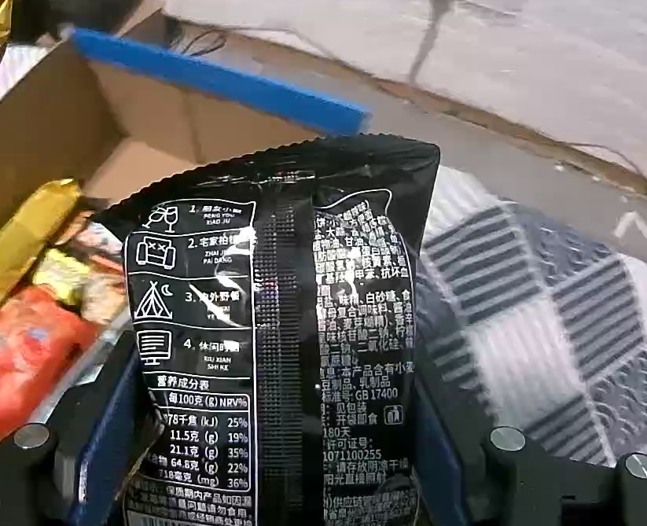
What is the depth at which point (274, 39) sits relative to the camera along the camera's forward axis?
0.91 meters

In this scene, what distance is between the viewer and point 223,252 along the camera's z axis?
105 mm

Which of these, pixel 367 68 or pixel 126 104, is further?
pixel 367 68

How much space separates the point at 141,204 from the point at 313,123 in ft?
0.59

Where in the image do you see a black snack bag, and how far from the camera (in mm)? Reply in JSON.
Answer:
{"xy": [282, 336], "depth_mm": 100}

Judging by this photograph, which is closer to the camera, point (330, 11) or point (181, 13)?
point (330, 11)

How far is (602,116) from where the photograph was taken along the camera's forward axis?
74.5 centimetres

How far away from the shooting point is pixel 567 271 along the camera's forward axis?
32.0 centimetres

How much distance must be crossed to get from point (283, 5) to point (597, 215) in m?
0.71

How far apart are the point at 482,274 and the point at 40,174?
0.32 meters

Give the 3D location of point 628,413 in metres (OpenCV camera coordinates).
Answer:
(0.226, 0.114, 0.295)

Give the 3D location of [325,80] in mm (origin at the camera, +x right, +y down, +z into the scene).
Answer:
(8, -358, 913)

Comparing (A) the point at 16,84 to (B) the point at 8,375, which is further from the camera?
(A) the point at 16,84

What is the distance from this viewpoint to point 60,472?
67 millimetres

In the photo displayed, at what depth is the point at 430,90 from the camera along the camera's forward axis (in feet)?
2.86

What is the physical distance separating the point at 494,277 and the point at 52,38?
891 mm

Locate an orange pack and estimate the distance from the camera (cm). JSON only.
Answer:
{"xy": [15, 367], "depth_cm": 20.5}

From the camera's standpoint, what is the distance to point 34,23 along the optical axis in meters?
0.75

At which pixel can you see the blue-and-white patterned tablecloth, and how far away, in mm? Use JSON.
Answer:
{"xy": [565, 312], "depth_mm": 313}

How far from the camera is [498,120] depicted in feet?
2.81
